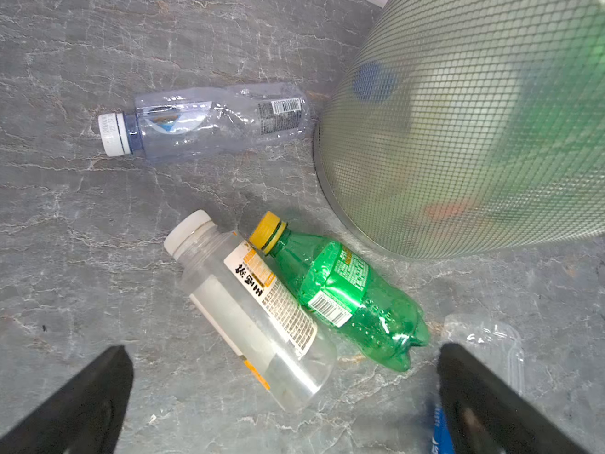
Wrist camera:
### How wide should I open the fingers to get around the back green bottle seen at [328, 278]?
56 mm

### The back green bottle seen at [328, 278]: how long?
151 mm

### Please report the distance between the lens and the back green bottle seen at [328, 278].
239 mm

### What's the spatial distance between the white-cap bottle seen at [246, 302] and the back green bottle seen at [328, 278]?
66 mm

